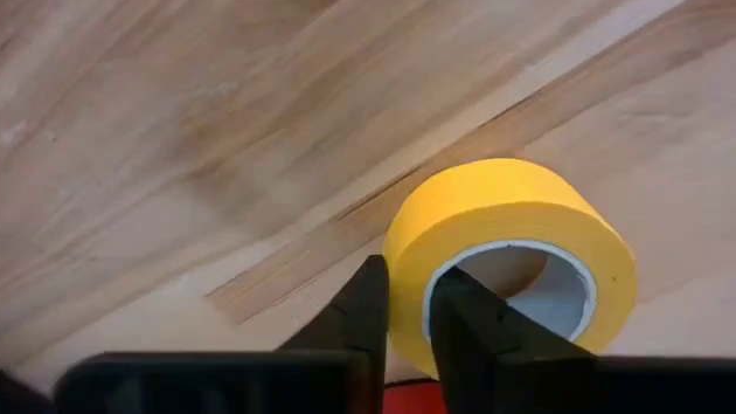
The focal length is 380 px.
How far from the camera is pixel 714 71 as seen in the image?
9.9 centimetres

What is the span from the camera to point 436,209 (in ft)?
0.30

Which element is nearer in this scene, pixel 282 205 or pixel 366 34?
pixel 366 34

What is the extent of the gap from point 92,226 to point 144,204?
0.02m

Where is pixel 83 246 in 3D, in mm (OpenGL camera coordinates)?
(-86, -12, -113)

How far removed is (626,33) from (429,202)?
0.06 metres

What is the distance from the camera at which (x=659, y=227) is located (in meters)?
0.12

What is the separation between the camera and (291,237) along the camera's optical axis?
11.6cm

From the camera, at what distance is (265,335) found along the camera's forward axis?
0.443 ft

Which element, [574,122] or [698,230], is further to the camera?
[698,230]

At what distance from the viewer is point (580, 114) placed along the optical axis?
102 mm

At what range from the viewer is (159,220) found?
0.11 metres

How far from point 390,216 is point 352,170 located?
0.74 inches

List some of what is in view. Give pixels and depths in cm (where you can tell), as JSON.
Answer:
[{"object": "yellow ring-shaped tape roll", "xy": [506, 261]}, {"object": "pale wooden counter", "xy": [201, 150], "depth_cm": 10.1}]

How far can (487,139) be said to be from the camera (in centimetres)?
10.4

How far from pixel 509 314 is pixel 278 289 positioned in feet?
0.26

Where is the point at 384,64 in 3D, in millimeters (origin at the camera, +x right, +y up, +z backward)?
(4, 35, -94)
